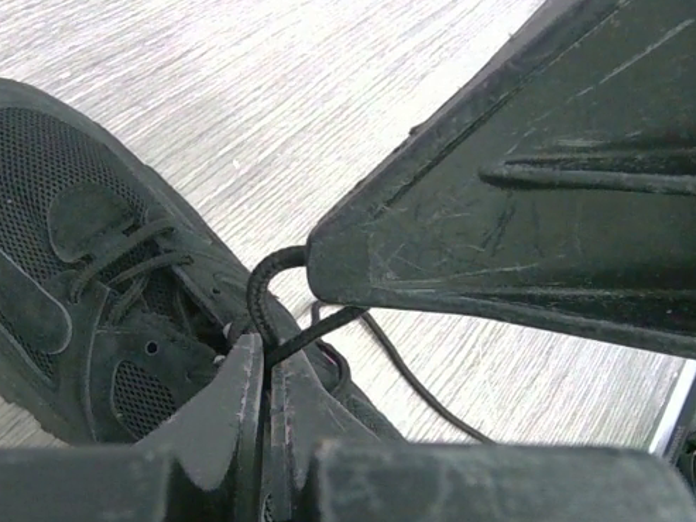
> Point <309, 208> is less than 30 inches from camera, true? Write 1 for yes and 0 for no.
1
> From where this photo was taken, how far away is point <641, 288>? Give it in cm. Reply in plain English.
The camera sees point <641, 288> at a depth of 9.9 centimeters.
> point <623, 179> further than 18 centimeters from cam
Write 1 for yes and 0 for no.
0
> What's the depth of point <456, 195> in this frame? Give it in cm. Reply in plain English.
The distance between the lens and point <456, 195> is 9.7 centimeters.
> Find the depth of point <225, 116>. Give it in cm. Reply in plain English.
The z-distance from the camera to point <225, 116> is 31.7 centimeters.
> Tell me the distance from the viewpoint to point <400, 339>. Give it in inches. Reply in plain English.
The camera is separated from point <400, 339> by 13.0 inches.
